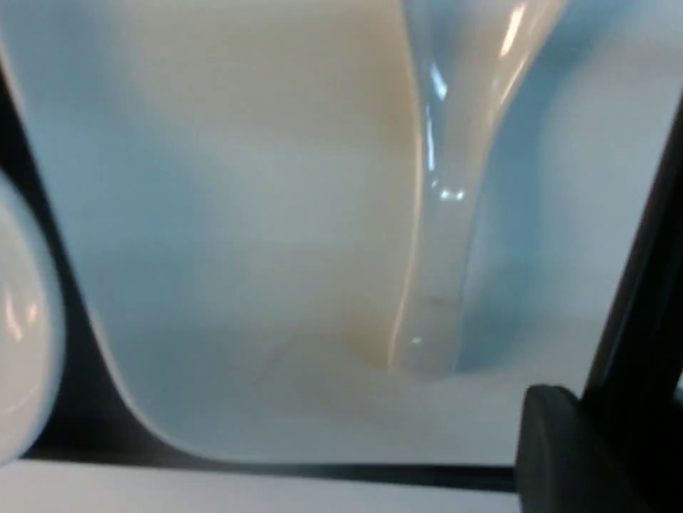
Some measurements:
| lens-to-point (326, 38) distance | 15.0 cm |
| depth to point (163, 174) | 17.5 cm |
| deeper object, point (101, 469) vs point (233, 110) | point (101, 469) |
| point (619, 222) z distance from camera | 16.2 cm |
| point (390, 422) depth | 20.1 cm |
| point (129, 276) depth value | 18.5 cm |
| point (101, 469)–point (390, 422) distance | 11.9 cm |
| 3D dist point (326, 38) to point (233, 110) | 3.0 cm |
